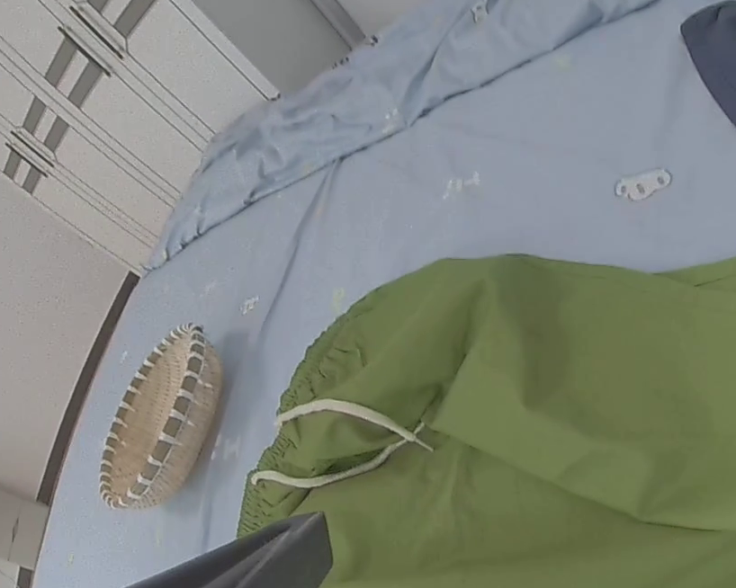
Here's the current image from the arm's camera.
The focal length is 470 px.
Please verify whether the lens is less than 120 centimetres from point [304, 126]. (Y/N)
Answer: Y.
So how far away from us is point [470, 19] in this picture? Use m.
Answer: 0.682
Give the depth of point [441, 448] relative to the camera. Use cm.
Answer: 34.6
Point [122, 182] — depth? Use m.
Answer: 1.956
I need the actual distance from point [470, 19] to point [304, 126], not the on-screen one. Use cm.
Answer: 37.9
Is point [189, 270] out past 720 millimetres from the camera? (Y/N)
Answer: Y.
